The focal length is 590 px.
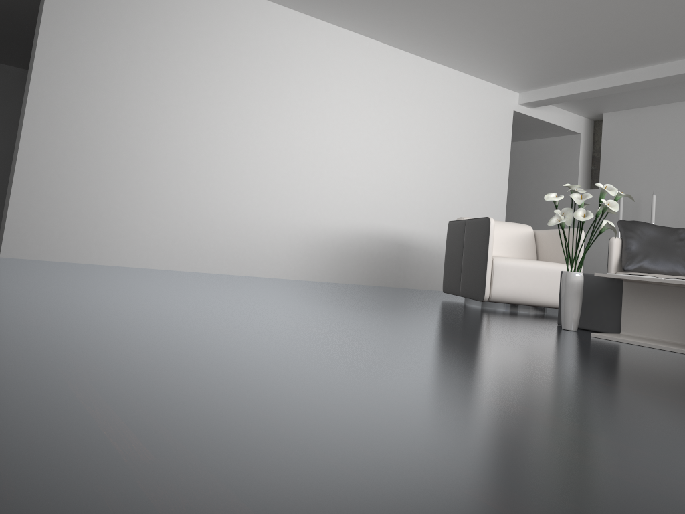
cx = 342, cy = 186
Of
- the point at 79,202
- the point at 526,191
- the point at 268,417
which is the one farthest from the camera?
the point at 526,191

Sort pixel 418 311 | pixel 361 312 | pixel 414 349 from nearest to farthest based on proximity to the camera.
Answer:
pixel 414 349 < pixel 361 312 < pixel 418 311

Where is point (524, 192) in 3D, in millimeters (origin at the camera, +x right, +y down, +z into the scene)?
(2681, 90, 8664)

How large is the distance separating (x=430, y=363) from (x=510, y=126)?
6.03 m

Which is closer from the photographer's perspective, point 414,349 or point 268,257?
point 414,349

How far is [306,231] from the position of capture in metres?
5.53

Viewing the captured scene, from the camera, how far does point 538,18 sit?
5.16 meters

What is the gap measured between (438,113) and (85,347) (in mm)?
5599

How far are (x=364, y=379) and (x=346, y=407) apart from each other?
264 mm

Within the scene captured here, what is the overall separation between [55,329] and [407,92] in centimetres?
519

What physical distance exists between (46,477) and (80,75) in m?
4.34

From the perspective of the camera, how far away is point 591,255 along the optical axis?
25.0 ft

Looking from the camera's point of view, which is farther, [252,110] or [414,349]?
[252,110]

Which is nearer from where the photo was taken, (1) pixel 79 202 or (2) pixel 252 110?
(1) pixel 79 202

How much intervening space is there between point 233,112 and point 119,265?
5.22ft

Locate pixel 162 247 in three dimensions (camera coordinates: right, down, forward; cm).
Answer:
(-146, 50, 476)

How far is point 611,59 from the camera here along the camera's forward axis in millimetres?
5921

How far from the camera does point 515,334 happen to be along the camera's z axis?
8.66ft

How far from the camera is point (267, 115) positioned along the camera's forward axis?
5.35 metres

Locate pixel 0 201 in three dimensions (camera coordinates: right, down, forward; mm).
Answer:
(-4414, 191, 7598)

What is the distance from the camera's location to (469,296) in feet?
14.5

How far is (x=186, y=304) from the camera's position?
242 centimetres

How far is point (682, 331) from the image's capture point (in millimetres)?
2851
